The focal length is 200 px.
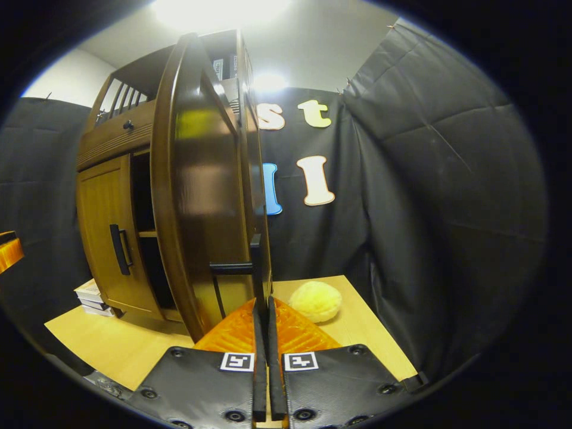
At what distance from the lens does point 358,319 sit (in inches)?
19.73

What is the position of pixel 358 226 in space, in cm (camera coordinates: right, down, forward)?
(43.3, 7.9, 108.1)

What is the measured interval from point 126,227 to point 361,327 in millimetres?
712

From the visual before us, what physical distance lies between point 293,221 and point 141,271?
888mm

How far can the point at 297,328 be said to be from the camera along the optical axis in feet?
0.297

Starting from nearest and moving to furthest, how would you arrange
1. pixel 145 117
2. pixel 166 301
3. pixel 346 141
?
pixel 145 117 → pixel 166 301 → pixel 346 141

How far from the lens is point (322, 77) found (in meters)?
1.242

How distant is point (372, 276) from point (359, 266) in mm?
158

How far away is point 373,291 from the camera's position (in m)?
0.896

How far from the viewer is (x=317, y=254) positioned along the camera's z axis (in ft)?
3.780

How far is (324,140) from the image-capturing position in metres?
1.164

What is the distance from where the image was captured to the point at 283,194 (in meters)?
1.136

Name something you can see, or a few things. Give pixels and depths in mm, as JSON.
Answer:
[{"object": "pale wooden table", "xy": [369, 333], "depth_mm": 414}]

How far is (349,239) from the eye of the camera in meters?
1.132

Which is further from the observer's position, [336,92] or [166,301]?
[336,92]

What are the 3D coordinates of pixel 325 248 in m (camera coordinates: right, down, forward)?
(0.247, 0.232, 1.152)

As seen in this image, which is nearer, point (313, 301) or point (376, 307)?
point (313, 301)

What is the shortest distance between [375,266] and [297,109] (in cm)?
123.1
